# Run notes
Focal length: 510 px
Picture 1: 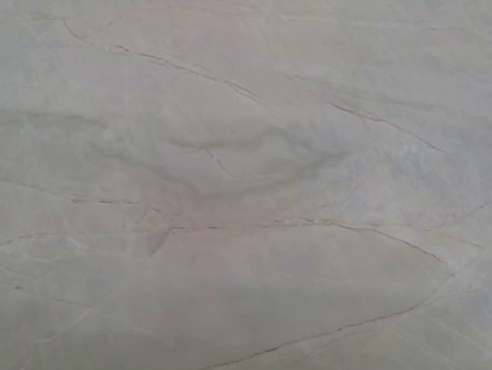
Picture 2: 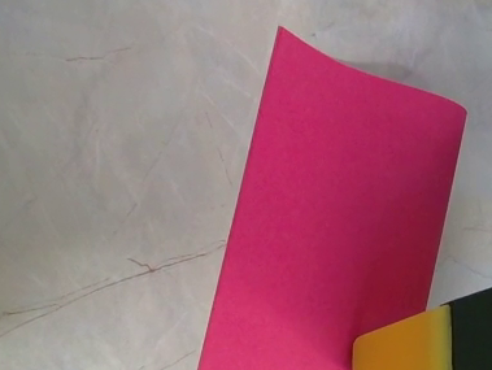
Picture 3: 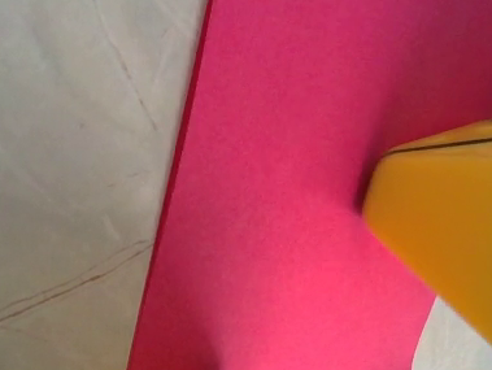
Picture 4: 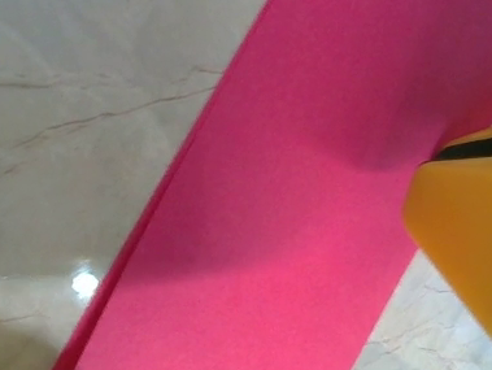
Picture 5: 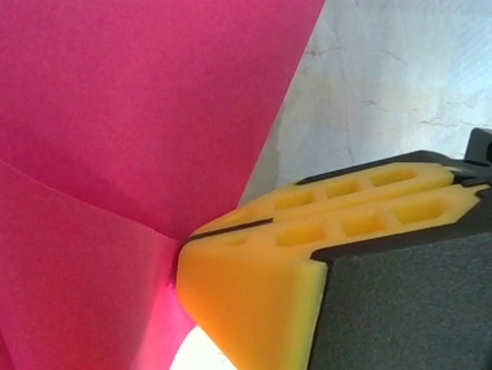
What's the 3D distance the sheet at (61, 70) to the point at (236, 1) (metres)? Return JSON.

{"answer_m": 0.046}

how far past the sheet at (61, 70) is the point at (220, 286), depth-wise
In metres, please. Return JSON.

{"answer_m": 0.021}

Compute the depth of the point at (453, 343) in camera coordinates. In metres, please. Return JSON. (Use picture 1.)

{"answer_m": 0.162}

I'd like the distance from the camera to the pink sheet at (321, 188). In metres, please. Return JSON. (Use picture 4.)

{"answer_m": 0.118}

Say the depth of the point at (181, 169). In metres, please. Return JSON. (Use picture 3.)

{"answer_m": 0.073}

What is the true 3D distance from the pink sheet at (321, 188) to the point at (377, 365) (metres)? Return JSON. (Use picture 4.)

{"answer_m": 0.088}

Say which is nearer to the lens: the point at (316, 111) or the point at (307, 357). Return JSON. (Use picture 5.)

{"answer": "point at (307, 357)"}

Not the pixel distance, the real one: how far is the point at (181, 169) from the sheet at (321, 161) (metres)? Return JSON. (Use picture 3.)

{"answer_m": 0.031}

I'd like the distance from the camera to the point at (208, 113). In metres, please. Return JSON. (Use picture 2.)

{"answer_m": 0.140}

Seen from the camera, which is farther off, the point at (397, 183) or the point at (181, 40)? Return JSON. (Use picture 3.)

{"answer": "point at (397, 183)"}

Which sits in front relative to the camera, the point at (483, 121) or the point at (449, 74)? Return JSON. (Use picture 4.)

{"answer": "point at (449, 74)"}

